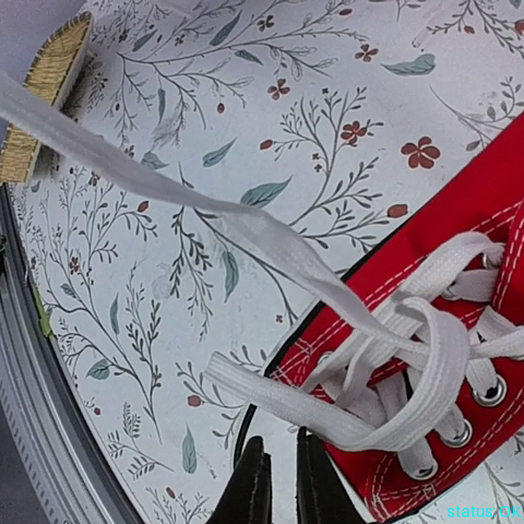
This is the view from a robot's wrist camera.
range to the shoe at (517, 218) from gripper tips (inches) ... 3.5
